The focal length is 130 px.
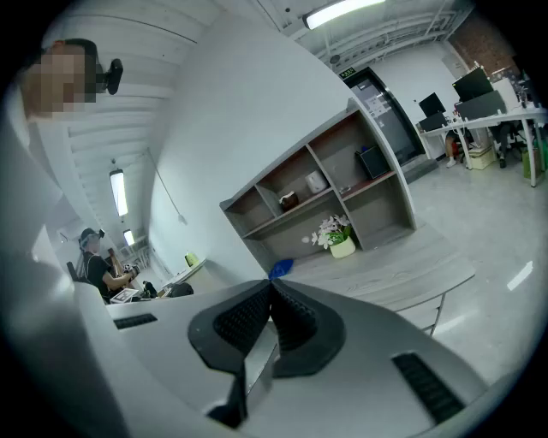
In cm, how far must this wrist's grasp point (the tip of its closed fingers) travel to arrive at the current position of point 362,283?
47.6

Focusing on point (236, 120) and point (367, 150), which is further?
point (236, 120)

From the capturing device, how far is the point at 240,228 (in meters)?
0.84

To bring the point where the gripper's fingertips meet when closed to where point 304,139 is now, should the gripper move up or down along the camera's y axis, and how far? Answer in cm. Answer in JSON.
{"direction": "up", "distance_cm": 41.3}

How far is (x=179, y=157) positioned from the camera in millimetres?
1097

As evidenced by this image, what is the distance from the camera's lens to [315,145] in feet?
1.84

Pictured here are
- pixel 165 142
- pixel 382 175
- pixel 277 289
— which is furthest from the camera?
pixel 165 142

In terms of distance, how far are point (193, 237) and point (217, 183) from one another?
94.2cm

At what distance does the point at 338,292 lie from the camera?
1.391 feet

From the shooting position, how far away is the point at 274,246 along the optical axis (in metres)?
0.91

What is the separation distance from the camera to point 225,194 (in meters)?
0.98

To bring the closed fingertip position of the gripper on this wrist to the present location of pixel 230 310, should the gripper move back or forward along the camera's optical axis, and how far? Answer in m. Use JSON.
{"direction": "back", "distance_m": 0.047}

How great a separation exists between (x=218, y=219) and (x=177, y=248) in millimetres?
1543

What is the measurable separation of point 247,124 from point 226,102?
10.75 inches

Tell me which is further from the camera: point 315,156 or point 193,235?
point 193,235

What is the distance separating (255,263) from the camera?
1141mm

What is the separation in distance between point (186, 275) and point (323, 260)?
1178 mm

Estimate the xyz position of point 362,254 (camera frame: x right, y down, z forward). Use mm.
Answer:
(411, 170, 521)

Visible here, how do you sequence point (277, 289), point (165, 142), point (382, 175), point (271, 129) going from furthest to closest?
1. point (165, 142)
2. point (271, 129)
3. point (382, 175)
4. point (277, 289)

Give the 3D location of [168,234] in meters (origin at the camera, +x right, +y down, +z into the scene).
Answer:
(-1.914, 0.307, 1.947)

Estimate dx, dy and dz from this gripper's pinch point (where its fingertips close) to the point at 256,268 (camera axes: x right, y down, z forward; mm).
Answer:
(-160, 421, 1057)

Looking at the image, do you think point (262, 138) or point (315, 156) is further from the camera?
point (262, 138)

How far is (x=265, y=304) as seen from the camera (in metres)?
0.10

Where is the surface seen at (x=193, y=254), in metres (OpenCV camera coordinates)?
(-1.080, 0.494, 1.547)

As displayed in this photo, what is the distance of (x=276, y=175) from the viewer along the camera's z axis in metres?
0.72

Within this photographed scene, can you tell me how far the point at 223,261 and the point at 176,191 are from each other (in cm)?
100.9

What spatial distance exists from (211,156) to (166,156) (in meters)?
0.88
